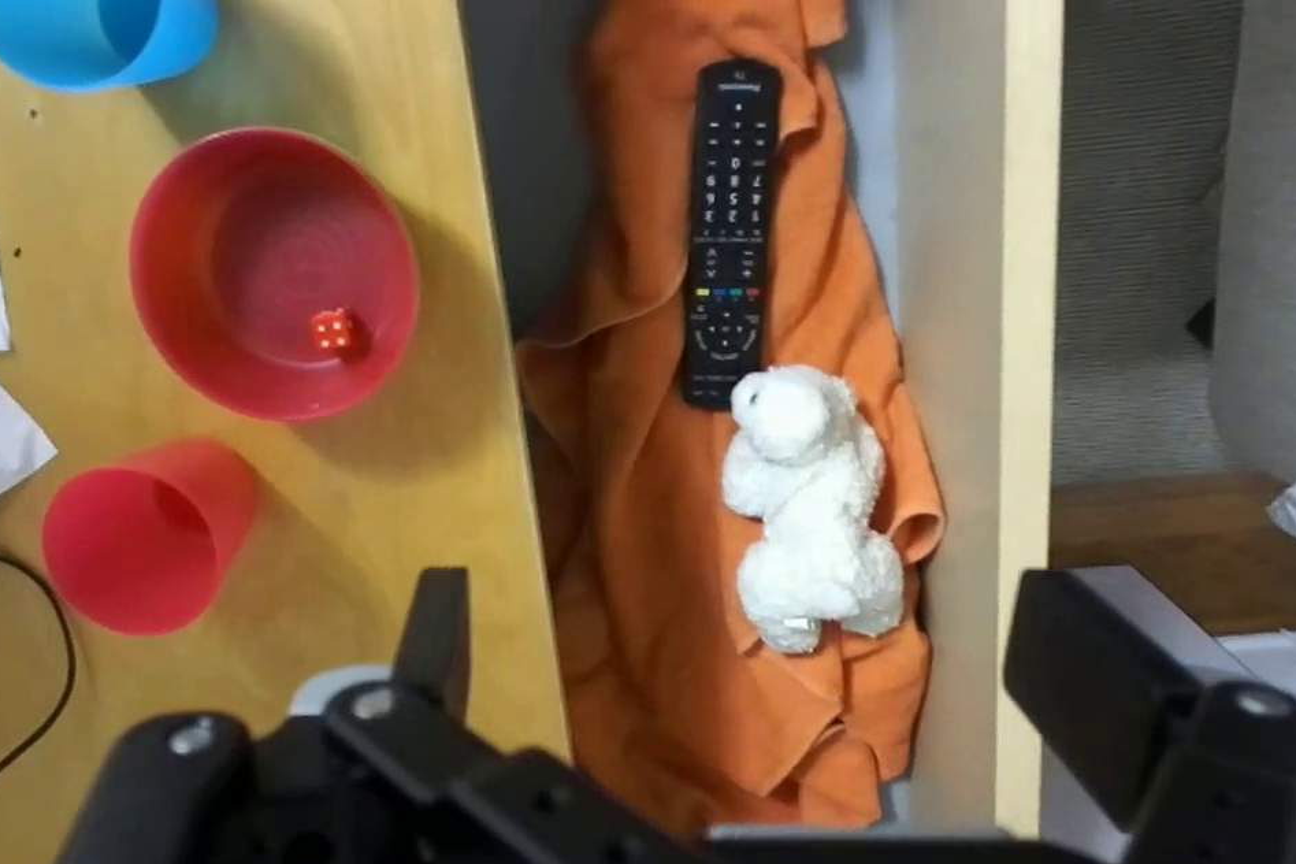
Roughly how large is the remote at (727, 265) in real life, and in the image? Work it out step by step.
Real size ≈ 21.5 cm
Edge pixels: (719, 410), (740, 59)
Size in the image = √((740 − 719)² + (410 − 59)²) = 352 px
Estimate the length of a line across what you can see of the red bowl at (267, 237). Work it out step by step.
Real size ≈ 12.0 cm
Edge pixels: (166, 167), (381, 382)
Size in the image = √((381 − 166)² + (382 − 167)²) = 304 px
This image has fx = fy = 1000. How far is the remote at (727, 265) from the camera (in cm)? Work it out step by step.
Depth = focal length × real size / size in the image = 1000 × 21.5 / 352 = 61.1 cm
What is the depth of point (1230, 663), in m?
1.10
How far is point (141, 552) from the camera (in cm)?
47.7
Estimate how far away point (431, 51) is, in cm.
43.3
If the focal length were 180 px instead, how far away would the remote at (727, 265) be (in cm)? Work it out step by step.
Depth = focal length × real size / size in the image = 180 × 21.5 / 352 = 11.0 cm
